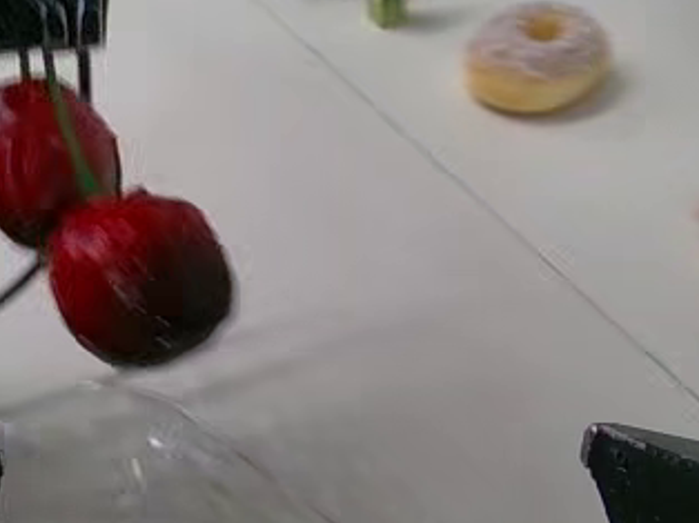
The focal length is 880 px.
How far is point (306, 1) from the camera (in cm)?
61.7
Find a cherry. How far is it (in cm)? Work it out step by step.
Pixel: (141, 281)
Edges: (100, 198), (178, 354)
Size in the image = √((178 - 100)² + (354 - 198)²) = 174 px
Actual size ≈ 2.6 cm
Depth = focal length × actual size / size in the image = 880 × 2.6 / 174 = 13.1 cm
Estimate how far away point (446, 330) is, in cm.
38.8
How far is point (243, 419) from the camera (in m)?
0.364
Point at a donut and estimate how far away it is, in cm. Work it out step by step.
Pixel: (542, 54)
Edges: (466, 57), (611, 57)
Size in the image = 611 - 466 = 145 px
Actual size ≈ 8.0 cm
Depth = focal length × actual size / size in the image = 880 × 8.0 / 145 = 48.6 cm
